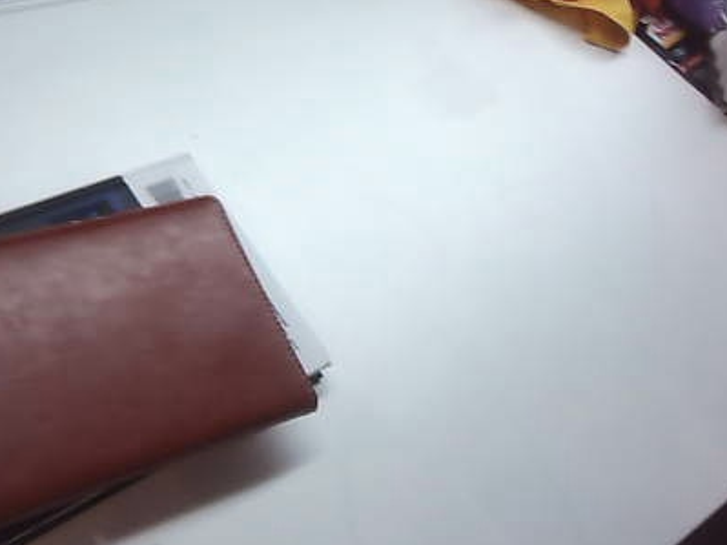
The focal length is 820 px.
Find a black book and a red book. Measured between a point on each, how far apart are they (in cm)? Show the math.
Black book: at (8, 221), depth ≈ 49.4 cm
Red book: at (70, 358), depth ≈ 43.5 cm
Difference in the image plane ≈ 9.0 cm
Depth difference = 49.4 - 43.5 = 5.9 cm
Straight-line distance = sqrt(difference in the image plane^2 + depth difference^2) = sqrt(9.0^2 + 5.9^2) = 10.8 cm
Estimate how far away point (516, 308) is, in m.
0.609
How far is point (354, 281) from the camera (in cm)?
57.8
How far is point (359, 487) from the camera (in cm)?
49.6
